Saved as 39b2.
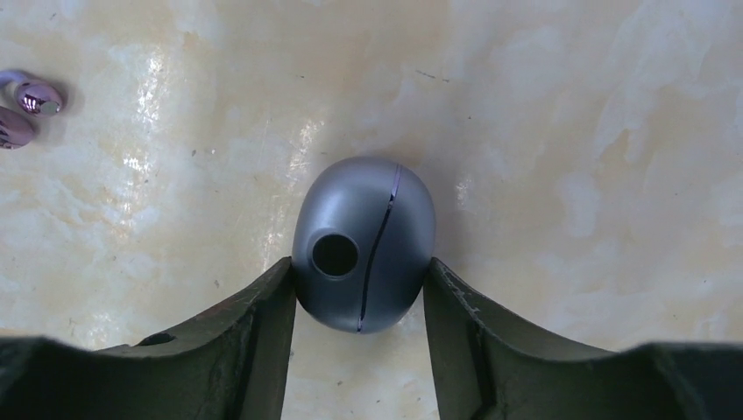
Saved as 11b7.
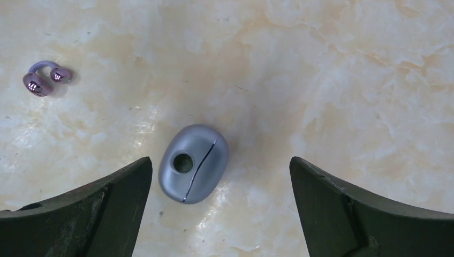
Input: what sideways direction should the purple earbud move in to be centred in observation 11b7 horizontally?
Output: right
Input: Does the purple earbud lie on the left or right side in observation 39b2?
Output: left
